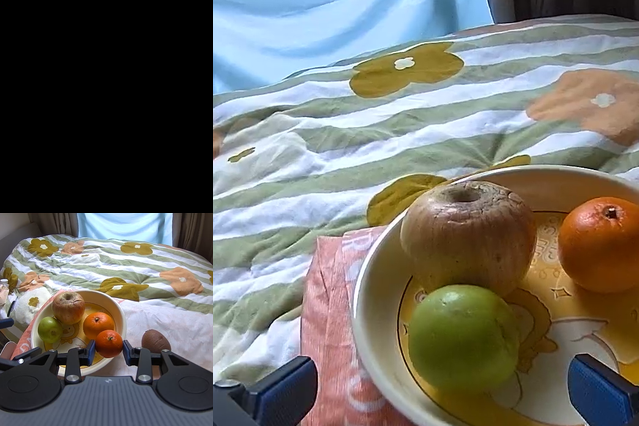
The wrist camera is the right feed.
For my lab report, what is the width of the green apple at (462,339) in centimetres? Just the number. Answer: 5.1
